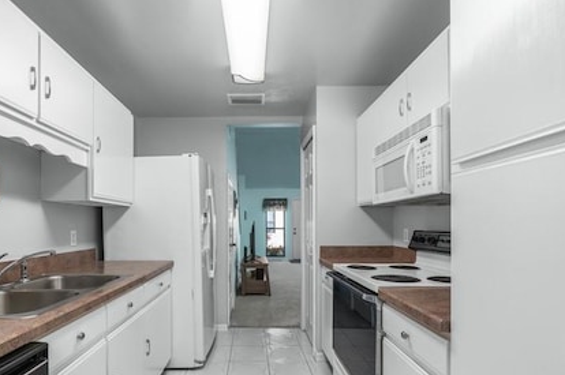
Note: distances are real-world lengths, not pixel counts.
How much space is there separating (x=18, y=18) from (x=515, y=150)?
1.83m

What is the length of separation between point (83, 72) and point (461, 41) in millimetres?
1939

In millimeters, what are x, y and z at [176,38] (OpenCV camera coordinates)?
(-714, -974, 2432)

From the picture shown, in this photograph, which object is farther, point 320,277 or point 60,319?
point 320,277

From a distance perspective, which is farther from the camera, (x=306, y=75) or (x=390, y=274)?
(x=306, y=75)

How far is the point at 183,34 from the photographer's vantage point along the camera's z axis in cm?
238

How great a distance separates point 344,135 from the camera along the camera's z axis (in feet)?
10.9

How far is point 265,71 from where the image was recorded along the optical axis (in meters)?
3.04

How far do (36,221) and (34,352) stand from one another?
58.5 inches

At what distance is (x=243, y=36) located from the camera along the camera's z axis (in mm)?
2261

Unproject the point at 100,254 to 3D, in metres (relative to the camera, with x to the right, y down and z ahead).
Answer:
(-1.63, 0.60, 3.03)

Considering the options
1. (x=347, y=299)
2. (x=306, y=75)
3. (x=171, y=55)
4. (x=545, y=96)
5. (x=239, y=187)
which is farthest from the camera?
(x=239, y=187)

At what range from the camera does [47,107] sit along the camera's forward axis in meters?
1.66

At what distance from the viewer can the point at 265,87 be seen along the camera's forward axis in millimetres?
3398

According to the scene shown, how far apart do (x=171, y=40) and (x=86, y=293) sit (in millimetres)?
1744

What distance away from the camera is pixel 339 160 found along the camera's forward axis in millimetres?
3291

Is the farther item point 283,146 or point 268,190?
point 268,190

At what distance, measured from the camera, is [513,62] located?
0.91 m

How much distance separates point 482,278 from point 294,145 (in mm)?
7479

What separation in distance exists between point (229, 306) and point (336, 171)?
2088 millimetres

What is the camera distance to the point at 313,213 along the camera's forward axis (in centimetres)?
336

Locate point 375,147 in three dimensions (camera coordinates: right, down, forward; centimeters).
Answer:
(67, -27, 273)

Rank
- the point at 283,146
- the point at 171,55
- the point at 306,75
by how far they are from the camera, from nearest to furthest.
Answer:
the point at 171,55 → the point at 306,75 → the point at 283,146
